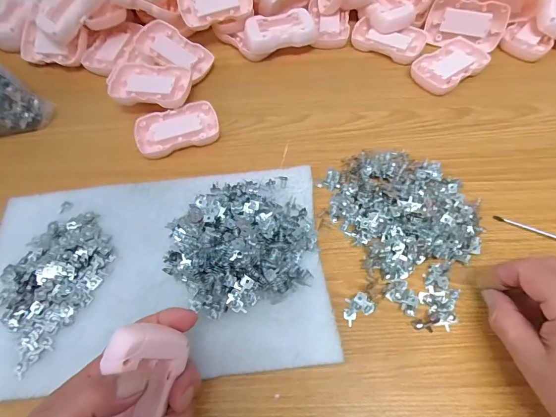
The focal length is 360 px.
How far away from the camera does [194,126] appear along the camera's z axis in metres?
0.396

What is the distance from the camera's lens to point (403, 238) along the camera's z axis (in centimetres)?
31.3

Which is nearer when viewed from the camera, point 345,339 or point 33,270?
point 345,339

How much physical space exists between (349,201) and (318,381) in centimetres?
15.9

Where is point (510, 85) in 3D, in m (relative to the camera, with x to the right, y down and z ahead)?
(0.273, -0.144, 0.420)

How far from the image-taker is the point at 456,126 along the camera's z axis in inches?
15.44

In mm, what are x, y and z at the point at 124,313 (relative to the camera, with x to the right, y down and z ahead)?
(-130, 89, 303)

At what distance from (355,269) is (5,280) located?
0.312 metres

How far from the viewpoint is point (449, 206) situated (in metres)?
0.329

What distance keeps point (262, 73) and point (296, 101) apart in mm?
69

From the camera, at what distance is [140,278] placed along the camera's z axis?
31.5 centimetres

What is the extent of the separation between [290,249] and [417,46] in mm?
322

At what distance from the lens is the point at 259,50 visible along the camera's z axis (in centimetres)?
44.6

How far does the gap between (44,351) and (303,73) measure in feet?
1.286

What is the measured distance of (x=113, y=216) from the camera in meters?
0.351

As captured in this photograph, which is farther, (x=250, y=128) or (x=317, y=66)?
(x=317, y=66)

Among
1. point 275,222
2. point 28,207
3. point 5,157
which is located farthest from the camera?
point 5,157

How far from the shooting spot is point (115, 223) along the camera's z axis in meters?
0.347

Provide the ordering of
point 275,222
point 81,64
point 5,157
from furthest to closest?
1. point 81,64
2. point 5,157
3. point 275,222

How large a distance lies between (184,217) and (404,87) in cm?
29.5

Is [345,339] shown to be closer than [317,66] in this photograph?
Yes

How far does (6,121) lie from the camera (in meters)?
0.406

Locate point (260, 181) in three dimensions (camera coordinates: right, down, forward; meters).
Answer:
(-0.017, -0.027, 0.354)
